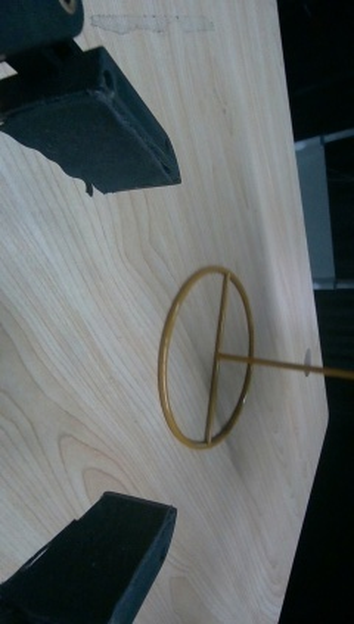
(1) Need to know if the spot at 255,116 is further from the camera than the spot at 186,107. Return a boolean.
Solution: true
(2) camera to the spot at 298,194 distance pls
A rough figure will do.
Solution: 48cm
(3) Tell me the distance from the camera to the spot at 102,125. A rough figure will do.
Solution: 6cm
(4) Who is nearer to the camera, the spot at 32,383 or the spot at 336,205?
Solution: the spot at 32,383
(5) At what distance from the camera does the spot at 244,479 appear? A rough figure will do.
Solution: 36cm
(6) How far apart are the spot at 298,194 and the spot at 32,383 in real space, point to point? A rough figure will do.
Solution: 47cm
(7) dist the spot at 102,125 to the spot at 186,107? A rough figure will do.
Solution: 22cm
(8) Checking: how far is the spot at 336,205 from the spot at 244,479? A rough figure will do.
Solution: 191cm
